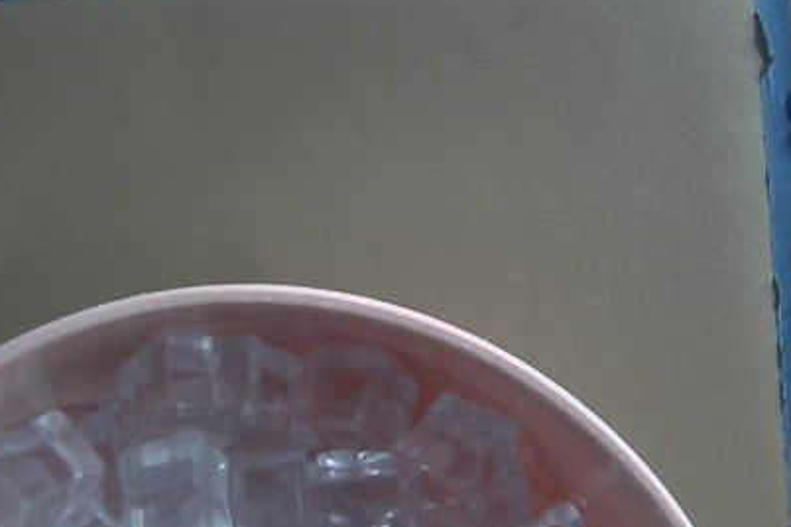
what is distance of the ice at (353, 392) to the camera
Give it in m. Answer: I'd say 0.221 m.
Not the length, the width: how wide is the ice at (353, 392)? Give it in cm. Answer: The ice at (353, 392): about 3.0 cm.
